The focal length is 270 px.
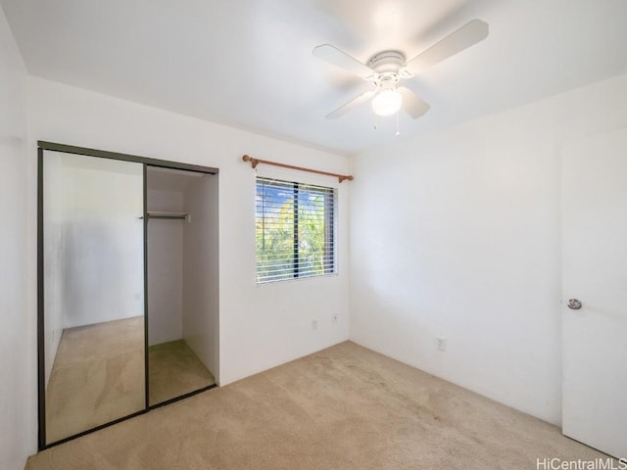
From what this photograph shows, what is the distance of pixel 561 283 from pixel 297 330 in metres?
2.42

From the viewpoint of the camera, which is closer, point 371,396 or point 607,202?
point 607,202

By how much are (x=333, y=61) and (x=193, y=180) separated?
2319mm

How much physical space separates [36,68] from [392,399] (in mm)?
3496

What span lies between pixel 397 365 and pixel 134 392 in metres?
2.48

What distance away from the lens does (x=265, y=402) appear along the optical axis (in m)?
2.30

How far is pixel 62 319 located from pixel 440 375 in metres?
3.26

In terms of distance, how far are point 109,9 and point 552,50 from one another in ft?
7.58

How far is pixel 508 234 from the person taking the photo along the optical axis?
2283 mm

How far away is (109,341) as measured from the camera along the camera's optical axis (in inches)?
85.1

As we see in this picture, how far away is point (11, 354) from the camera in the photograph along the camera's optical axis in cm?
137

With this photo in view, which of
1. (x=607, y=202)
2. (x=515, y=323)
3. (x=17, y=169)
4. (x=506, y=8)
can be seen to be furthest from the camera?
(x=515, y=323)

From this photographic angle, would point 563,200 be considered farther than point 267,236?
No

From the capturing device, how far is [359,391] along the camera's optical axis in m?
2.46

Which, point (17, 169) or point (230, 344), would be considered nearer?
point (17, 169)

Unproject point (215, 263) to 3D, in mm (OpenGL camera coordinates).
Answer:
(-955, -280, -2631)

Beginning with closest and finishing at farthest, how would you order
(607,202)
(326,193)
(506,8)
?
1. (506,8)
2. (607,202)
3. (326,193)

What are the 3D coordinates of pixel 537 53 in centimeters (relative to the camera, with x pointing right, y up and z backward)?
(129, 104, -156)

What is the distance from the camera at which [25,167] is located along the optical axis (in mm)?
1673

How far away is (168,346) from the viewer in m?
3.41

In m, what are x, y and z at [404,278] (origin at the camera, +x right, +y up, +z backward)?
(1.01, -0.49, -3.03)

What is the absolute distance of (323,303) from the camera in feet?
11.1

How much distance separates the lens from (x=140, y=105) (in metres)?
2.15
